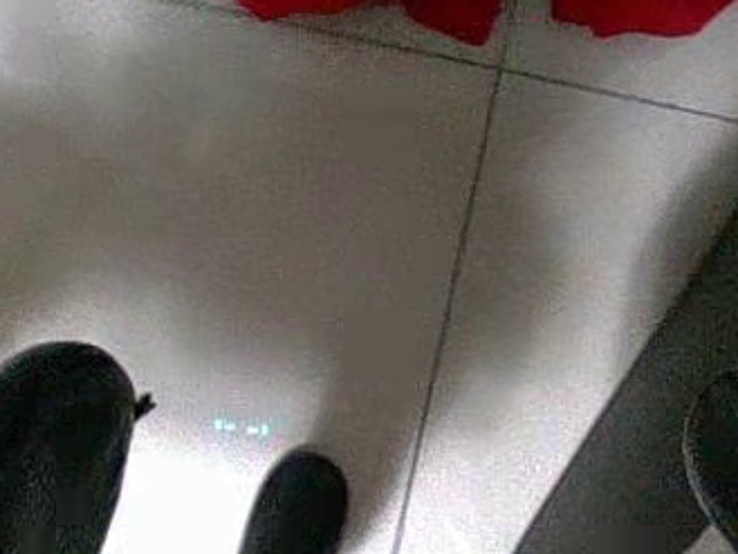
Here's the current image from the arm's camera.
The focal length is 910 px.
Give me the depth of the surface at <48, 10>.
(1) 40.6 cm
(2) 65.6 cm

2

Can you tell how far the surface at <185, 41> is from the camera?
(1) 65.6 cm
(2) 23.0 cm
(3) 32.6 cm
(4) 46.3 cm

1

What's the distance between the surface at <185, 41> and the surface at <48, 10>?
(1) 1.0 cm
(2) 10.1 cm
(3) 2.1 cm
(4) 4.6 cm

2

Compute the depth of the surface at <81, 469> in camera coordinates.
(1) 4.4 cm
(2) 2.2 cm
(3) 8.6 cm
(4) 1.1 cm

3

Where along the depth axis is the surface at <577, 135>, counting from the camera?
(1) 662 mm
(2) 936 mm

1

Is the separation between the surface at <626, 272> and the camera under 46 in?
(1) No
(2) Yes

2

